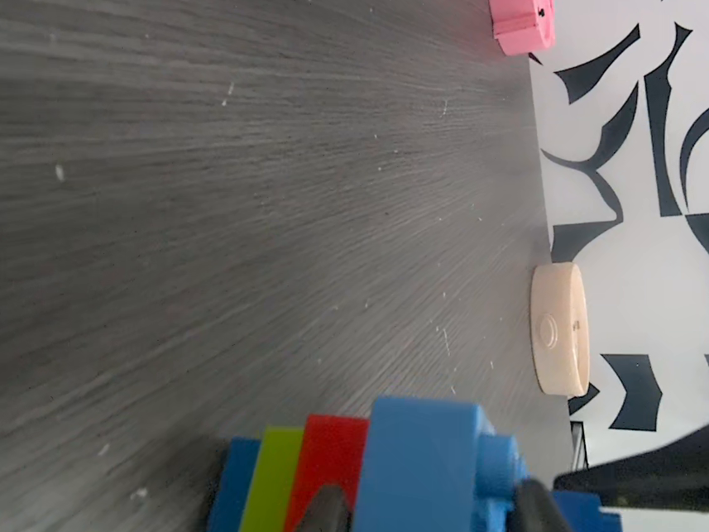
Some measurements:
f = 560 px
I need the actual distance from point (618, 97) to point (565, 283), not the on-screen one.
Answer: About 26.4cm.
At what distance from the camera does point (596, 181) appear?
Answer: About 66.7cm.
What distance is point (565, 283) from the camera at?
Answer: About 52.8cm.
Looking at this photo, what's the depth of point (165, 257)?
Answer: About 14.8cm.
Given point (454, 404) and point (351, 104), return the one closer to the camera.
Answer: Point (454, 404).
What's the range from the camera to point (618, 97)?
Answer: About 63.5cm.
